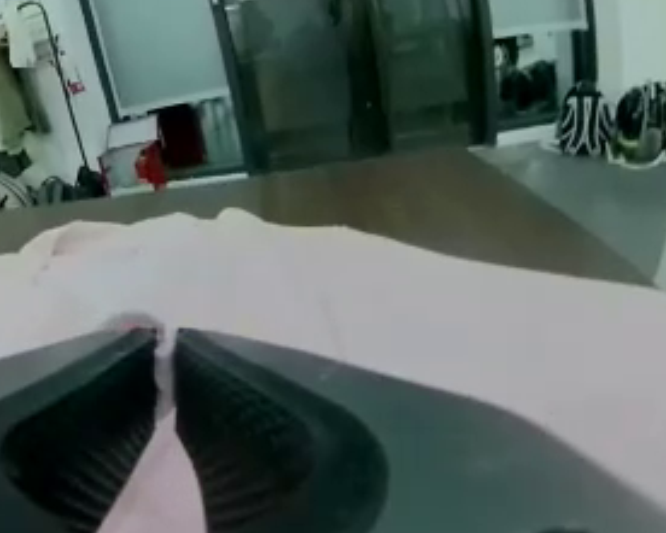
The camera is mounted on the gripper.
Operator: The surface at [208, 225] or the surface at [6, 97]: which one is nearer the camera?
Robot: surface at [208, 225]
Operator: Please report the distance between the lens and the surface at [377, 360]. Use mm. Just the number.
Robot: 214
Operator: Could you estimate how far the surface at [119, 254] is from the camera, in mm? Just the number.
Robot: 319
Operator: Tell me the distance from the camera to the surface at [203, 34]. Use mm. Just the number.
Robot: 1906
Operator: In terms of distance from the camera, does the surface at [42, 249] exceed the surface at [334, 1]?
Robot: No.
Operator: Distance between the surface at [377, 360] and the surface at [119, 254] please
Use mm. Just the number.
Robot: 257
